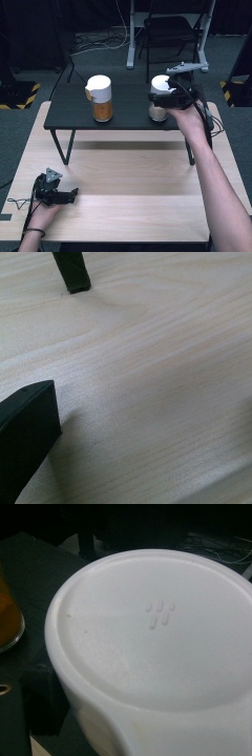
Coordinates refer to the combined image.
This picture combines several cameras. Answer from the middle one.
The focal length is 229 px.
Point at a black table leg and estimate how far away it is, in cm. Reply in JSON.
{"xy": [71, 271], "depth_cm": 12.4}
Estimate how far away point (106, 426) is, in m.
0.101
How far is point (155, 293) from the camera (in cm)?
13.8
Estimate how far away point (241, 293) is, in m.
0.139
